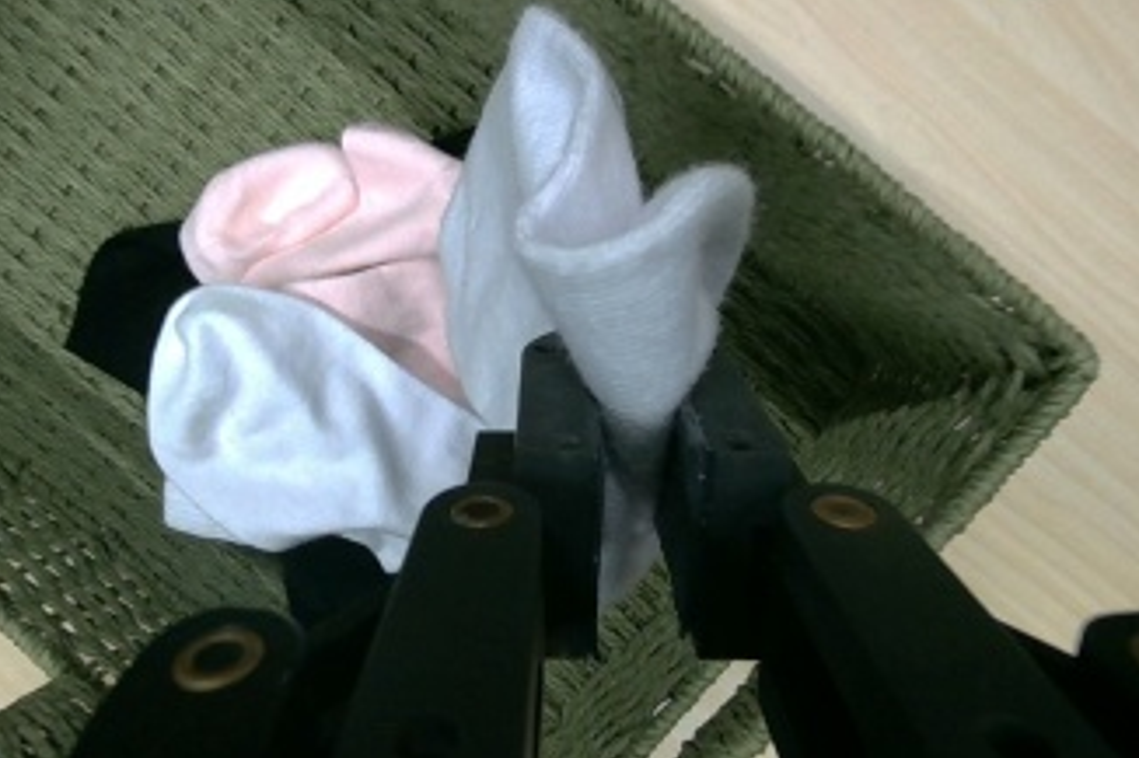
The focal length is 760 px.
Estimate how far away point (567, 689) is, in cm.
29.6
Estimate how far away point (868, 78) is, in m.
0.289
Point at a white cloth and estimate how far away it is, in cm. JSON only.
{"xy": [309, 441], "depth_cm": 24.3}
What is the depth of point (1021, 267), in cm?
28.9
